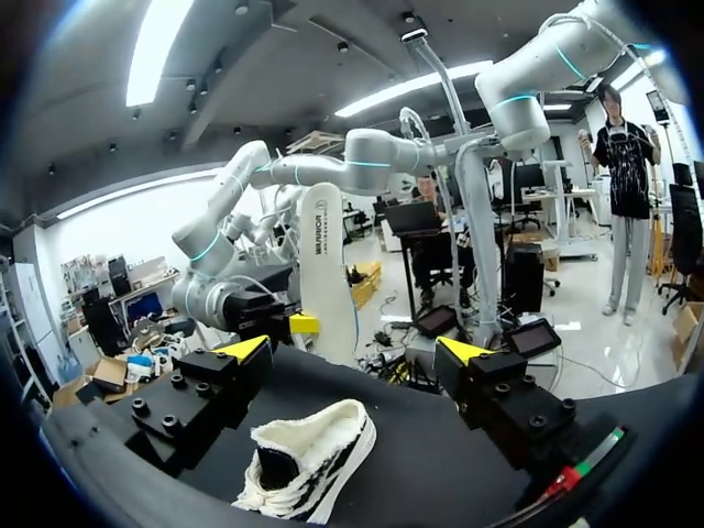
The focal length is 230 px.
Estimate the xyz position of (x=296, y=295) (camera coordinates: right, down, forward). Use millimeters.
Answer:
(-524, 339, 2050)

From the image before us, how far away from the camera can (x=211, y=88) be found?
1.999 m

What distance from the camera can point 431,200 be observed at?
1.331 meters

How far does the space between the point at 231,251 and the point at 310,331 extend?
0.295 m

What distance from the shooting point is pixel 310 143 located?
15.534ft

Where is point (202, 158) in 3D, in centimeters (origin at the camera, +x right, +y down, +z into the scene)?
(-299.4, -196.2, 358.9)

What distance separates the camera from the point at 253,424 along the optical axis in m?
0.293

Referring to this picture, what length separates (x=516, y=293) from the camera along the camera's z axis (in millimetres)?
1107

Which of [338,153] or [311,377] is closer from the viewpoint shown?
[311,377]

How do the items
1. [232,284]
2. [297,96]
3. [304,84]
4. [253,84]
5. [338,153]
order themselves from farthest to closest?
[338,153] > [297,96] > [304,84] > [253,84] > [232,284]

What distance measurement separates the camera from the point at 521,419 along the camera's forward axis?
0.039 m

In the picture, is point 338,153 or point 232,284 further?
point 338,153

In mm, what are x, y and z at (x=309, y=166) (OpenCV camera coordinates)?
(-121, -248, 590)

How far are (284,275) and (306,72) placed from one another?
337.1cm

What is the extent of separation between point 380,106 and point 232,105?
116.02 inches

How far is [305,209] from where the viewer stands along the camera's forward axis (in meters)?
0.303

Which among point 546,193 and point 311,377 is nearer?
point 311,377

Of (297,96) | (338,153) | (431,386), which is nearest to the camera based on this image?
(431,386)

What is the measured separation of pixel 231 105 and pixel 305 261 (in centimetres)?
436.7

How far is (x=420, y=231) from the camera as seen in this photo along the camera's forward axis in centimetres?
152.6

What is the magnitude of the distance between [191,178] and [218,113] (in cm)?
145.3

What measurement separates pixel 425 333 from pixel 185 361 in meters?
1.223

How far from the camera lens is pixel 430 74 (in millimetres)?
2229
